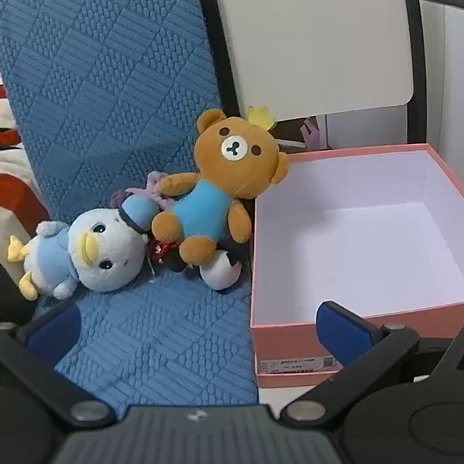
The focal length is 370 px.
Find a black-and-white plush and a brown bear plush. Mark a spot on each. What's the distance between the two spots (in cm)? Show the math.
Black-and-white plush: at (220, 274), depth: about 46.8 cm
Brown bear plush: at (218, 188), depth: about 44.8 cm
Gap across the image: about 10.8 cm
Depth gap = 46.8 - 44.8 = 2.0 cm
Total distance = sqrt(gap across the image^2 + depth gap^2) = sqrt(10.8^2 + 2.0^2) = 11.0 cm
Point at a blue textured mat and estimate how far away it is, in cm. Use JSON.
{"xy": [103, 68], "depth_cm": 48.3}
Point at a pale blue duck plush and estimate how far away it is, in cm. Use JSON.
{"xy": [89, 257], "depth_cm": 49.1}
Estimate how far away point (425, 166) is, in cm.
48.0
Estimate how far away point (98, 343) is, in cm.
47.0
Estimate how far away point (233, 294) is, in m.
0.493
